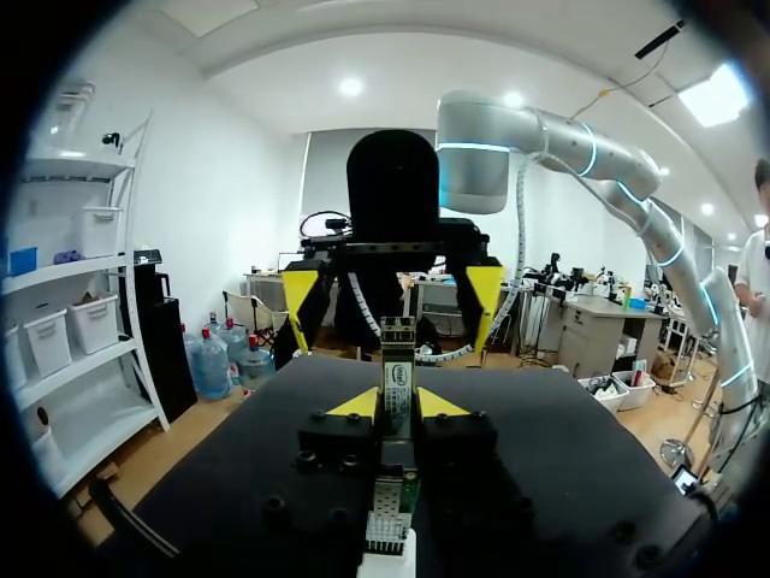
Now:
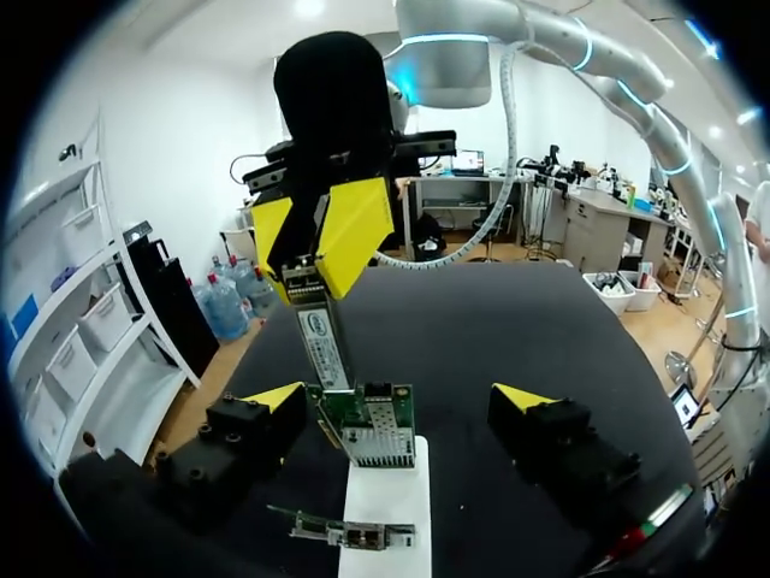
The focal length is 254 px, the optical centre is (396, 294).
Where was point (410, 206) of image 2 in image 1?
[411, 308]
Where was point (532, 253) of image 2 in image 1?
[526, 362]
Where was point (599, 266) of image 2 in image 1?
[593, 371]
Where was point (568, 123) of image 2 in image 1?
[569, 232]
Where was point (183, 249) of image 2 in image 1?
[185, 294]
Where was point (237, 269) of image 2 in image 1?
[232, 332]
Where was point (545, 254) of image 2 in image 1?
[539, 363]
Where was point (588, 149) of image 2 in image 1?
[586, 257]
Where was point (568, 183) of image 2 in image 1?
[566, 291]
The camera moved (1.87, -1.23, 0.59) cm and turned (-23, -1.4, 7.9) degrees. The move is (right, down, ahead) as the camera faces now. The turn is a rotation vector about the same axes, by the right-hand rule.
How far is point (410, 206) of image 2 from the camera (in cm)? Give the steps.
In image 1: (411, 308)
Lens distortion: small
With the camera's turn undone = (411, 308) rotated by (23, 1.4, -7.9) degrees = (413, 200)
Parallax in y = 200 - 206 = -6 px, too small to triangulate
Estimated depth: about 231.6 cm
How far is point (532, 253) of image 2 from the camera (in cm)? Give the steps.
In image 1: (526, 362)
Lens distortion: too large to triangulate
Estimated depth: about 226.0 cm
